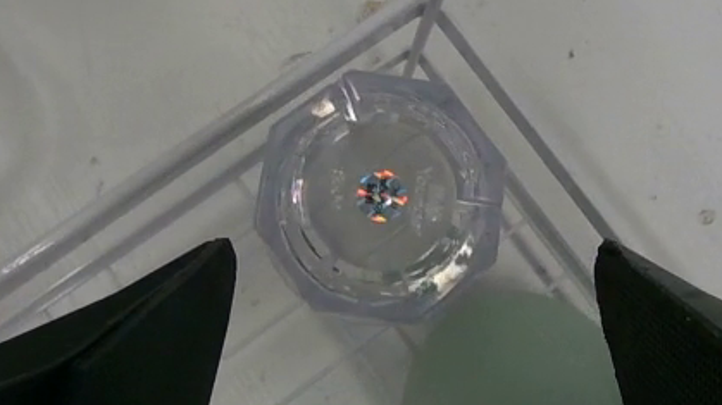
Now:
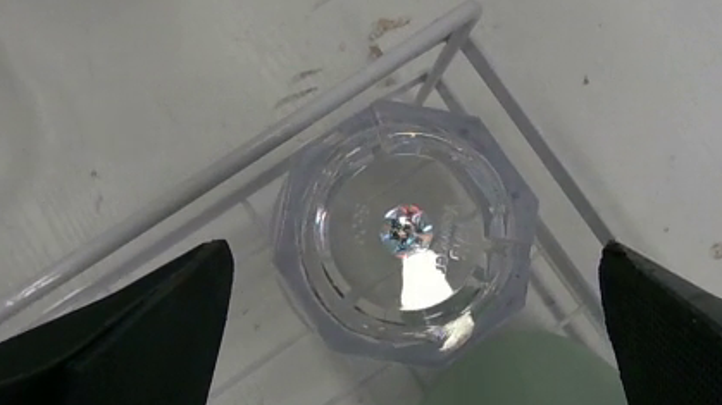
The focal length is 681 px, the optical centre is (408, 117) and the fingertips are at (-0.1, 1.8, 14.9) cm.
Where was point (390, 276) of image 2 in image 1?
[367, 238]
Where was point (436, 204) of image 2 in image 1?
[410, 168]
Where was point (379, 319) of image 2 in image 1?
[359, 279]
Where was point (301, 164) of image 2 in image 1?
[280, 133]
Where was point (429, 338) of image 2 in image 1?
[408, 296]
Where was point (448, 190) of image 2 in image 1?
[422, 155]
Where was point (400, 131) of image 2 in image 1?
[374, 100]
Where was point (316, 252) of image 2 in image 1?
[295, 219]
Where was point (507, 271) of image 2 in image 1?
[479, 230]
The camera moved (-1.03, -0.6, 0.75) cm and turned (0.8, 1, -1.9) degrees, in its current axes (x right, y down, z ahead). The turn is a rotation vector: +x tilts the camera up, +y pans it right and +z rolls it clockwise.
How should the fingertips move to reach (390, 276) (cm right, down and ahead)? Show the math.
In image 1: (367, 238)
Lens distortion: small
With the camera's turn undone = (367, 238) rotated by (-0.8, -1, 1.9) degrees = (351, 246)
Shift in x = 351 - 390 = -39 px
Pixels from centre = 351 - 408 = -57 px
Depth = (focal length · move right - pixels from centre · move ahead) / shift = (681 · (-1.03) - (-57) · 0.75) / (-39) = (-701.43 - (-42.75)) / (-39) = -658.68 / (-39) = 16.9 cm
Right of the camera = (x - centre x) · depth / focal length = (390 - 408) · 16.9 / 681 = -0.4 cm
Down from the camera = (y - centre y) · depth / focal length = (276 - 117) · 16.9 / 681 = 3.9 cm
Offset = (right, down, depth) - fingertips = (-0.4, 3.9, 16.9) - (-0.1, 1.8, 14.9) = (-0.3, 2.1, 2.0) cm
Between the fingers? no
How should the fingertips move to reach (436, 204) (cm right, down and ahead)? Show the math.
In image 1: (410, 168)
Lens distortion: small
With the camera's turn undone = (410, 168) rotated by (-0.8, -1, 1.9) degrees = (396, 177)
Shift in x = 396 - 436 = -40 px
Pixels from centre = 396 - 408 = -12 px
Depth = (focal length · move right - pixels from centre · move ahead) / shift = (681 · (-1.03) - (-12) · 0.75) / (-40) = (-701.43 - (-9)) / (-40) = -692.43 / (-40) = 17.3 cm
Right of the camera = (x - centre x) · depth / focal length = (436 - 408) · 17.3 / 681 = 0.7 cm
Down from the camera = (y - centre y) · depth / focal length = (204 - 117) · 17.3 / 681 = 2.2 cm
Offset = (right, down, depth) - fingertips = (0.7, 2.2, 17.3) - (-0.1, 1.8, 14.9) = (0.8, 0.4, 2.4) cm
Between the fingers? no
